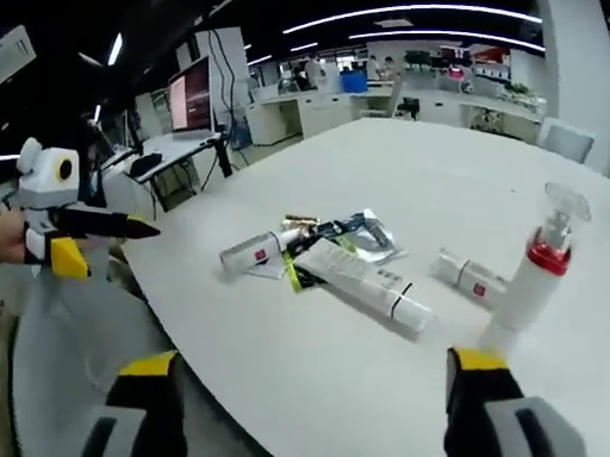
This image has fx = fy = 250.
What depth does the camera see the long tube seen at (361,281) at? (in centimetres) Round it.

26 centimetres

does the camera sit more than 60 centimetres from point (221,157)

Yes

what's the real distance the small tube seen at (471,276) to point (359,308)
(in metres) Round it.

0.14 metres

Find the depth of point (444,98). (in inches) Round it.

76 inches

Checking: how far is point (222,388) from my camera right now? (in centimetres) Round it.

20 centimetres

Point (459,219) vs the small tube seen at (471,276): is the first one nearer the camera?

No

